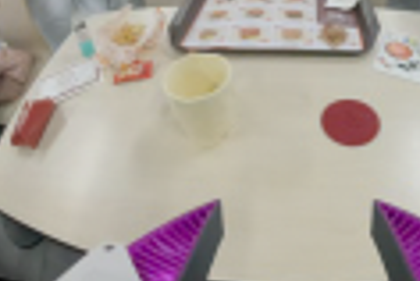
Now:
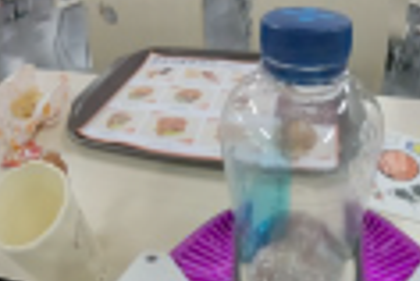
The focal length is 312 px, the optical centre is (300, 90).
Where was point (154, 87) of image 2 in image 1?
[227, 9]
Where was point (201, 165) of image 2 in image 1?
[277, 53]
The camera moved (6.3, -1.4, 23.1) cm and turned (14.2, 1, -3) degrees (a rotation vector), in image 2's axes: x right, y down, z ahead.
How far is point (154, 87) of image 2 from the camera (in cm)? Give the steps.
Same point in image 1: (227, 9)
Lens distortion: too large to triangulate
Estimated depth: about 47.1 cm
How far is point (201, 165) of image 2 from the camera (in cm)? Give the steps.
Same point in image 1: (277, 53)
Lens distortion: too large to triangulate
Estimated depth: about 33.9 cm
